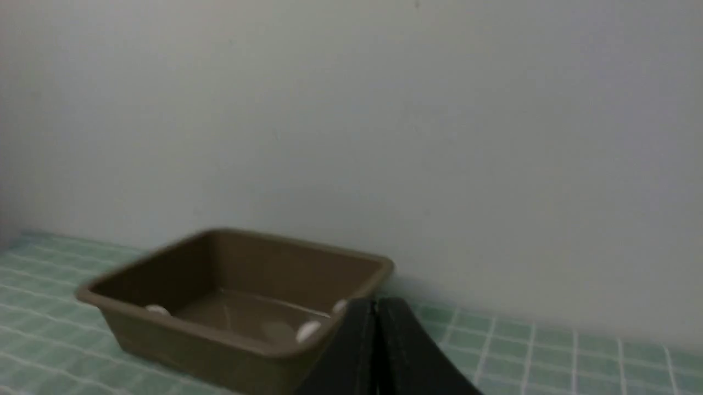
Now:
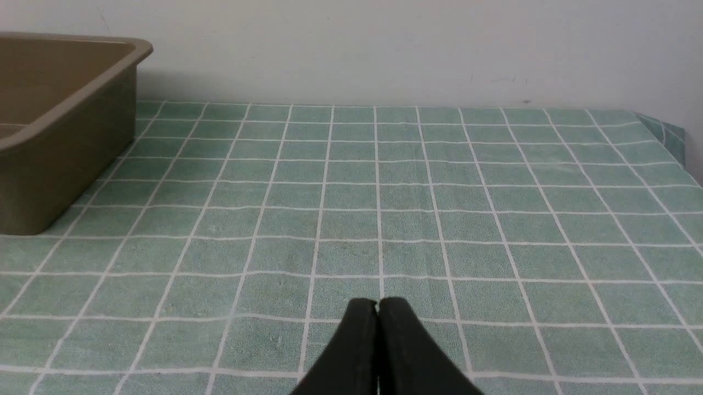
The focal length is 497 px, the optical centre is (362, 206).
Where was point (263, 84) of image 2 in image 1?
[471, 293]
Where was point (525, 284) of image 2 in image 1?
out of view
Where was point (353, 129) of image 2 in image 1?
[554, 355]
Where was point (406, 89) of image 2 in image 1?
[611, 319]
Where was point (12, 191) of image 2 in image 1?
[284, 379]
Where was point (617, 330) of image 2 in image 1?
out of view
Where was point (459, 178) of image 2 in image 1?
out of view
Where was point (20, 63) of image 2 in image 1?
[294, 260]
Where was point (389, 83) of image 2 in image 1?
[592, 311]
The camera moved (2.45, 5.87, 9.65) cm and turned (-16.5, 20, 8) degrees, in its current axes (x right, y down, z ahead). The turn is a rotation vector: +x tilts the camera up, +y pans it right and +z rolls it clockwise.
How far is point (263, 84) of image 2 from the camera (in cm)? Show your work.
Match in image 1: (471, 293)
Lens distortion: small
Corrected for the turn = (471, 293) rotated by (16.5, -20, -8) degrees = (295, 144)
Shift in y = 144 − 84 = 60 px
Pixels from centre = 144 − 206 = -62 px
Depth = (focal length × move down − pixels from centre × move ahead) / shift = (497 × 5.87 − (-62) × 9.65) / 60 = (2917.39 − (-598.3)) / 60 = 3515.69 / 60 = 58.6 cm
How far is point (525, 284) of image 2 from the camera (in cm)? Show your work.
Match in image 1: out of view, so can't triangulate
Depth ≈ 34.6 cm
